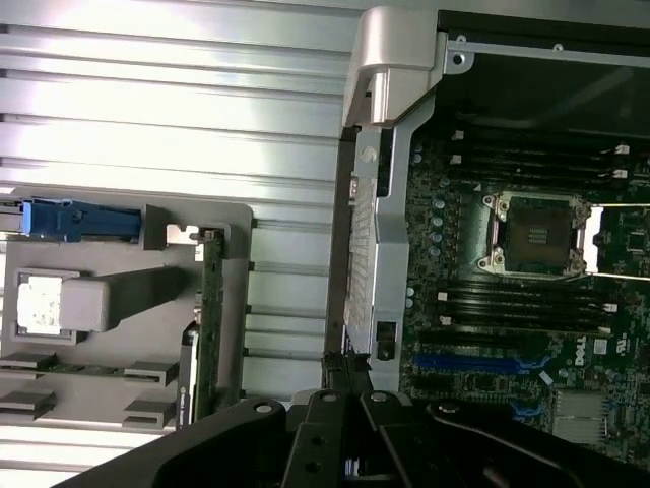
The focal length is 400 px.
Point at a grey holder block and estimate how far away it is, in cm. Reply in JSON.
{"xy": [95, 302], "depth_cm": 22.1}
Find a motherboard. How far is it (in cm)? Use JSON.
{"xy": [526, 317], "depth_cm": 35.2}
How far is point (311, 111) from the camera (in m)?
0.362
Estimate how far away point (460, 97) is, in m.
0.291
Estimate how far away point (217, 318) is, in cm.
32.6
